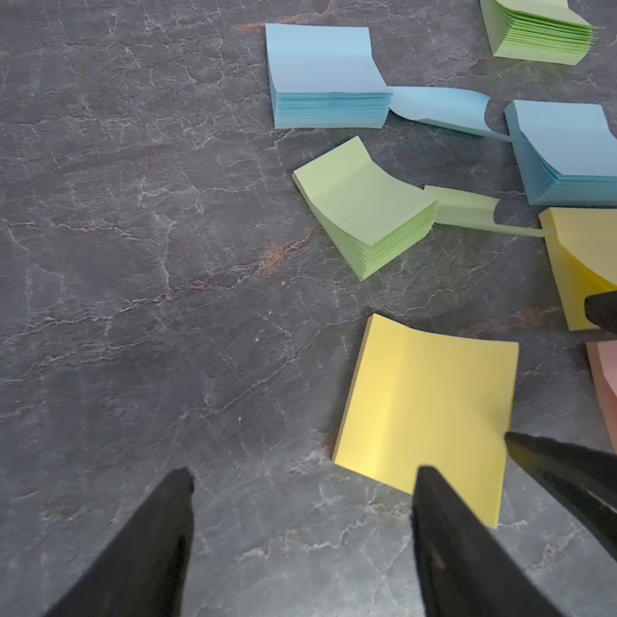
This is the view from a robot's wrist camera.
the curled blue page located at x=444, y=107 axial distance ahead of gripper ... 9.1 inches
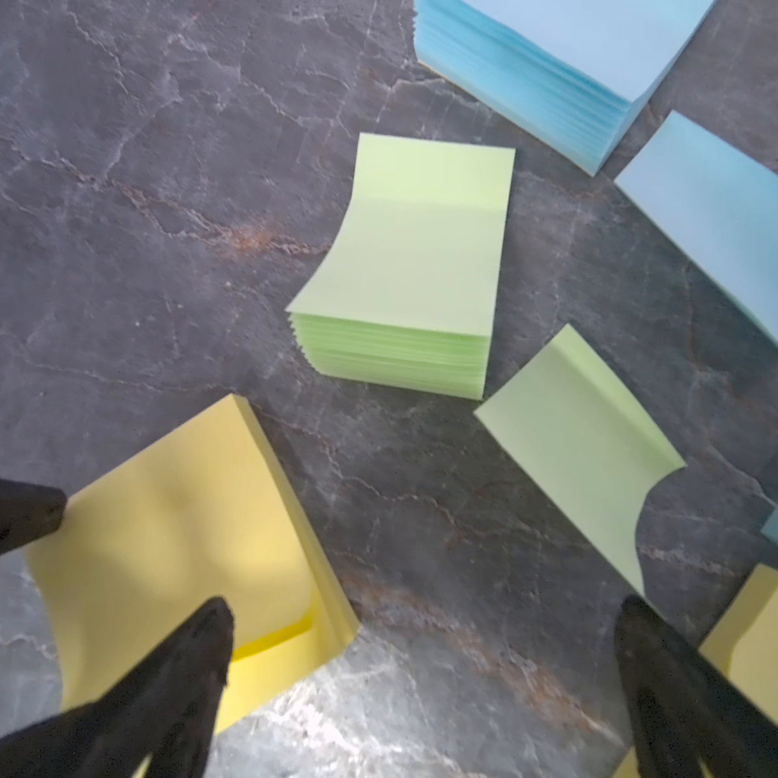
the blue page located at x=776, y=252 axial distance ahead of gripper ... 2.9 inches
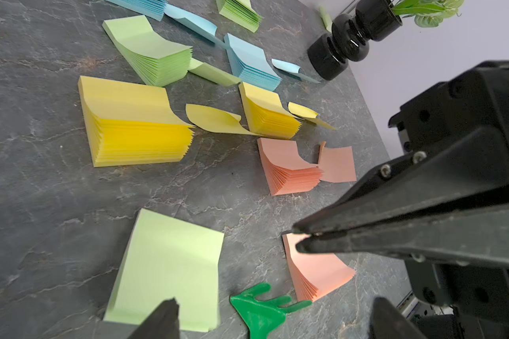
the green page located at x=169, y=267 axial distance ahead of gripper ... 3.5 inches
